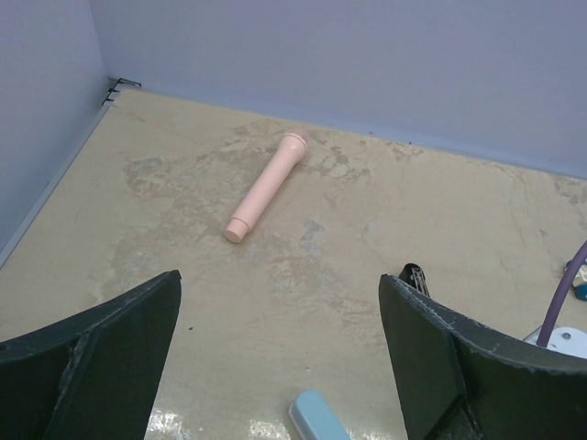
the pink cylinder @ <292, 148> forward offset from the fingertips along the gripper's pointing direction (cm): 37.6
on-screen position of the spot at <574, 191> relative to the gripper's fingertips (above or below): above
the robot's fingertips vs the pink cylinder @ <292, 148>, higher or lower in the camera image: lower
